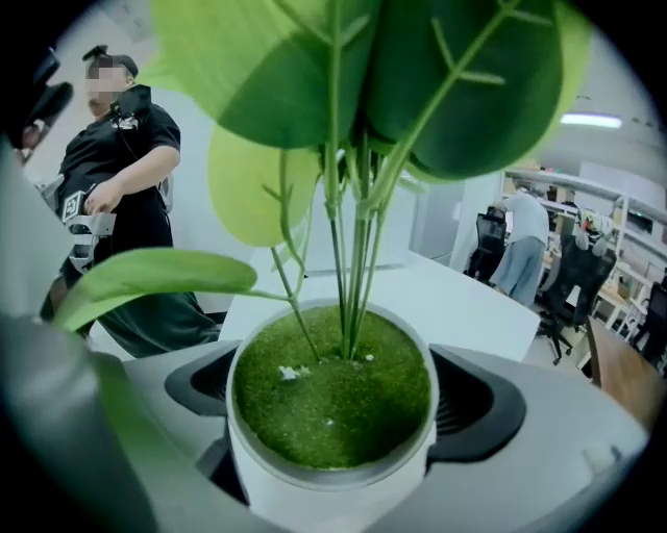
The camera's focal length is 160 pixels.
point (377,300) vs point (330,250) nearer	point (377,300)
estimated 3D distance, point (377,300) to point (401,312)	5 cm
point (444,186) vs point (314,214) farther	point (444,186)
point (401,312) distance from lens	25 cm
